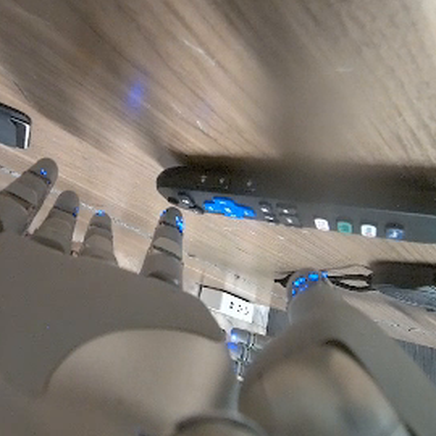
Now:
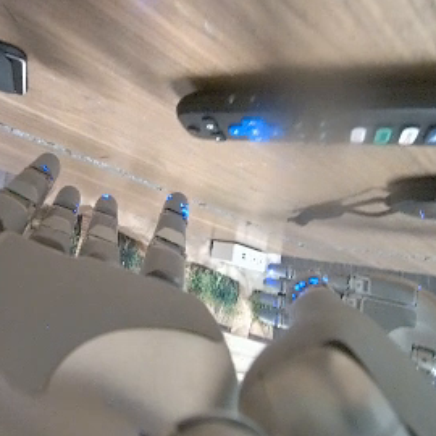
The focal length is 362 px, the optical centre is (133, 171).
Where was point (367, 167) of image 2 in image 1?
[347, 247]
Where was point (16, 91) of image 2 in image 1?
[18, 146]
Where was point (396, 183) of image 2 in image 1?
[377, 264]
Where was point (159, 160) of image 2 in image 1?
[149, 214]
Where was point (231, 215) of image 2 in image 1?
[220, 268]
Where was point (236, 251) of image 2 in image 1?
[224, 298]
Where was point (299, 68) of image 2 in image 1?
[282, 166]
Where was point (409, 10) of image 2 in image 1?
[378, 139]
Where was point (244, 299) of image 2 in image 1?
hidden
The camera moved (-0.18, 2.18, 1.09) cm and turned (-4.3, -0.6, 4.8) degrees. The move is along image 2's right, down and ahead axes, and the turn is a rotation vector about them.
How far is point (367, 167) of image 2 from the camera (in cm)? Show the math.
Same point in image 1: (347, 247)
Lens distortion: small, but non-square pixels can throw off triangulation
Estimated depth ≈ 26.1 cm
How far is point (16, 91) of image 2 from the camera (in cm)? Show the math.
Same point in image 1: (18, 146)
Lens distortion: small, but non-square pixels can throw off triangulation
Estimated depth ≈ 24.7 cm
